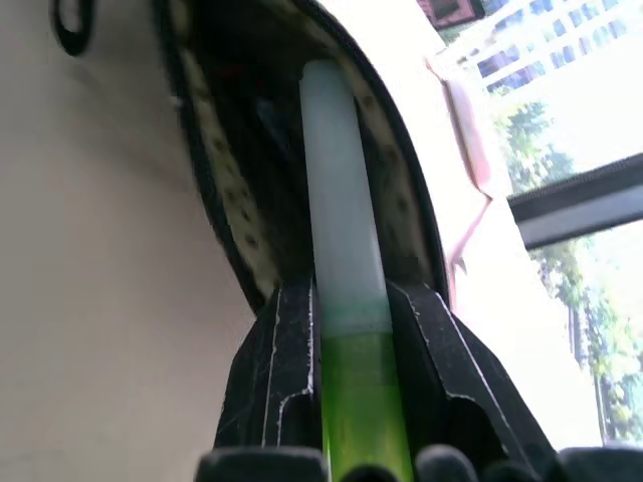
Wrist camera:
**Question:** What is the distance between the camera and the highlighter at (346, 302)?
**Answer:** 8.7 centimetres

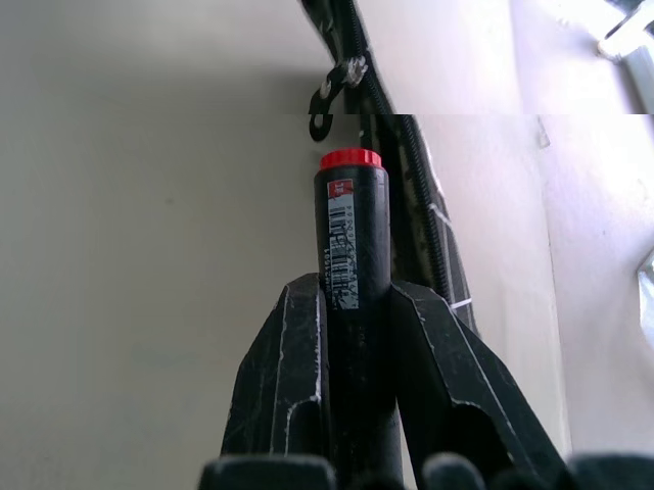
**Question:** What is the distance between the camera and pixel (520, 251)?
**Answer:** 29.3 centimetres

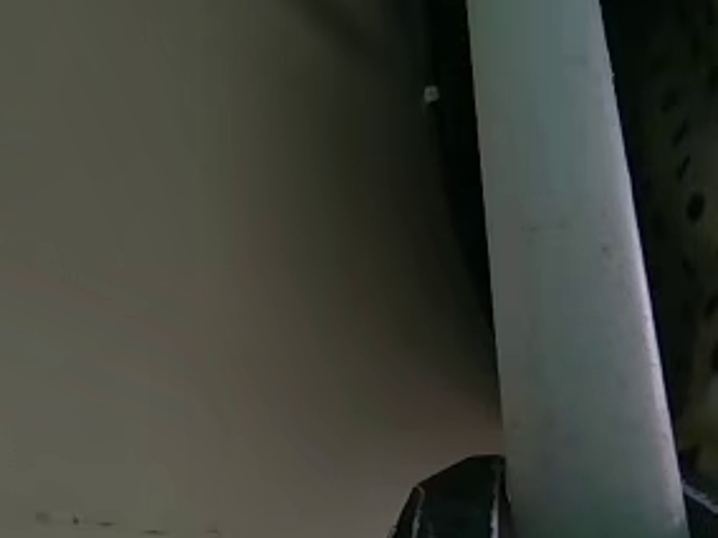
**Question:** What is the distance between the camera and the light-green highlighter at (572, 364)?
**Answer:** 8.8 centimetres

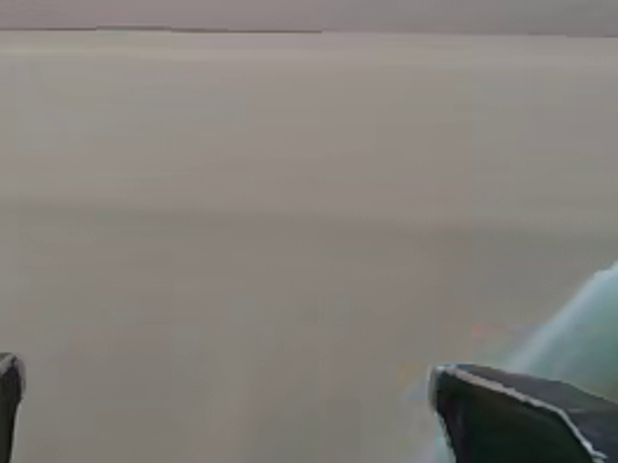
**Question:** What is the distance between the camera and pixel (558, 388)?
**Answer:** 8.9 centimetres

